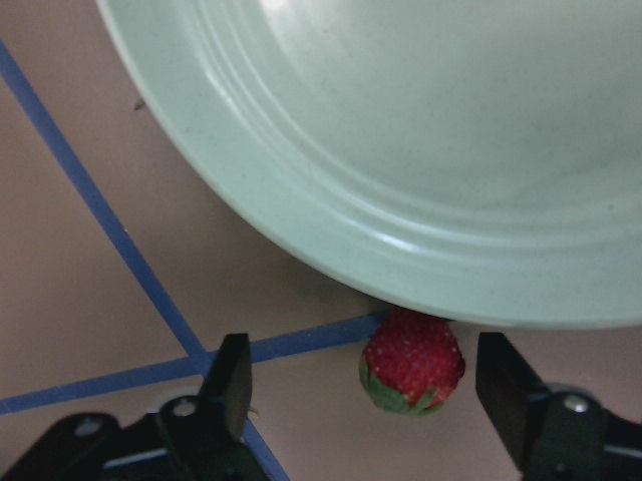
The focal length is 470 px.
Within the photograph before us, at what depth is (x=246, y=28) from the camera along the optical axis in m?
0.122

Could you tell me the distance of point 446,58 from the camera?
11.6 centimetres

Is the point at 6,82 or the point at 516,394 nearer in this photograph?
the point at 516,394

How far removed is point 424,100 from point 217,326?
0.120m

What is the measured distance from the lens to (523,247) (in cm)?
12.3

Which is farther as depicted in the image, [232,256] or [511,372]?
[232,256]

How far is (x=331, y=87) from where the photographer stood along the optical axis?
0.414 ft

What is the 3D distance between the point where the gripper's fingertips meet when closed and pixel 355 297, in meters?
0.019

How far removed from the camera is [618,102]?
0.110 metres

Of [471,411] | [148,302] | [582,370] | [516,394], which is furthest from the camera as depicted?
[148,302]

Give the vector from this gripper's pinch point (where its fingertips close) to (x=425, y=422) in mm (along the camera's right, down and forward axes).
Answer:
(26, 32, 21)

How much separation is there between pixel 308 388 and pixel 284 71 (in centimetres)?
12.3

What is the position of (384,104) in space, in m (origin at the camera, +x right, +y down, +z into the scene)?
(0.015, -0.036, 0.125)

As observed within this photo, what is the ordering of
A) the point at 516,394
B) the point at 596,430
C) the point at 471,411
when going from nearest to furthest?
the point at 596,430, the point at 516,394, the point at 471,411

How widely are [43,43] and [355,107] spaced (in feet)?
0.355

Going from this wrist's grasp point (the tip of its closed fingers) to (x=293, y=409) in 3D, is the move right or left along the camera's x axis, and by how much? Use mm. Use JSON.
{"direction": "left", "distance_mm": 27}

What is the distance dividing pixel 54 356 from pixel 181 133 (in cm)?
16.8

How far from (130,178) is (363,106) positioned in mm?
91

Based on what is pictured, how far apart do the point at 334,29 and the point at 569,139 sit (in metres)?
0.065

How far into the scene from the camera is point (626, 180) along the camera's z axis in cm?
11.6

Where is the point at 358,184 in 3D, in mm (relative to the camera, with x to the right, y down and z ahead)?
(8, -15, 132)

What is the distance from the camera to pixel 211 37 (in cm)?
12.2

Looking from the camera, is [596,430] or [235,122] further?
[235,122]

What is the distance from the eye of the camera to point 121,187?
17.1 centimetres

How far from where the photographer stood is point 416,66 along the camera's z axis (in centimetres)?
11.9

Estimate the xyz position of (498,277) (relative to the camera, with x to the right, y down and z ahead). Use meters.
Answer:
(0.044, 0.010, 0.122)

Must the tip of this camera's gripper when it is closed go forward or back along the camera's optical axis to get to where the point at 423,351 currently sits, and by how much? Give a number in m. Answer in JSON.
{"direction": "back", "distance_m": 0.020}
